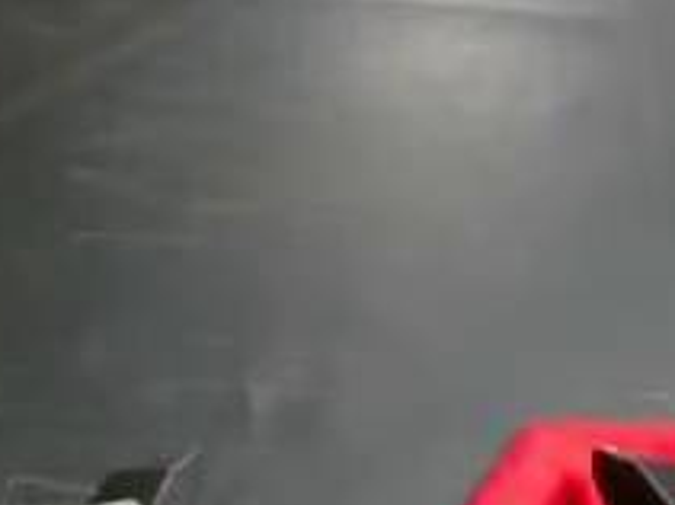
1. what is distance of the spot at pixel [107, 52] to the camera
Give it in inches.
The camera is 12.9 inches from the spot at pixel [107, 52].
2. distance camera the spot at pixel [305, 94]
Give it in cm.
Around 32.6 centimetres.
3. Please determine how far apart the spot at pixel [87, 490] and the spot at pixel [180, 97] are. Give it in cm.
Roughly 13.8 centimetres in a straight line.
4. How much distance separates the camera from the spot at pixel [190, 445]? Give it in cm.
I'd estimate 22.9 centimetres.
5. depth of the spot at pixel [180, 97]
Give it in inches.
I'd estimate 12.5 inches.
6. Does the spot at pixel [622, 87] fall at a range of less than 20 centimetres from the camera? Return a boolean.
False
